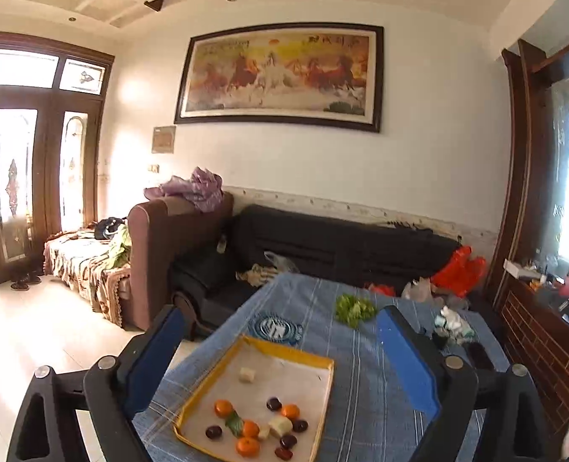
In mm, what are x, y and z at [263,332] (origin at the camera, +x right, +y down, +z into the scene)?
(-56, 275, 663)

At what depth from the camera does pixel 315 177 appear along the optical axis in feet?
6.578

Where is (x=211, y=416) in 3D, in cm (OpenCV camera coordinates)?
(-13.0, 33.5, 36.8)

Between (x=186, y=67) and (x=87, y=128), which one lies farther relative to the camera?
(x=87, y=128)

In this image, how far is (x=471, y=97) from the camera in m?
1.486

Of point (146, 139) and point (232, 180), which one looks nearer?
point (232, 180)

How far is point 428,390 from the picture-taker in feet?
0.223

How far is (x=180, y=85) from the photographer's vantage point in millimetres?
2155

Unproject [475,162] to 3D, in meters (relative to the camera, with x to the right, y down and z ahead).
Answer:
(1.520, -0.548, 1.600)

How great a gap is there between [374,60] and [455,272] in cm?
167.5

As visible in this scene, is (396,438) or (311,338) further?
(311,338)

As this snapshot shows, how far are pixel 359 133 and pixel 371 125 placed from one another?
0.375 feet

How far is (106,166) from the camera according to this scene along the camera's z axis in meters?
2.625

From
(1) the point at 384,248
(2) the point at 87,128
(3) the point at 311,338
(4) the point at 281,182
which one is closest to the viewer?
(3) the point at 311,338

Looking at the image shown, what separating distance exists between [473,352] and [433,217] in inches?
56.60

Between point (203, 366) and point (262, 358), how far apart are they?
0.466ft

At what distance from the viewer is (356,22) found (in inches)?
63.60

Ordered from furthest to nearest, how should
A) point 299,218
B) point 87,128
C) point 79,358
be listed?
point 87,128, point 299,218, point 79,358

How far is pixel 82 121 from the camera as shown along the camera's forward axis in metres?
2.193

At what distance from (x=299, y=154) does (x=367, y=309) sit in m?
1.490

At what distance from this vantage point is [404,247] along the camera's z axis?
1.704m

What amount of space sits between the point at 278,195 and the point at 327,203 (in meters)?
0.407

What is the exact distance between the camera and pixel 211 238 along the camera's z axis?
1867mm
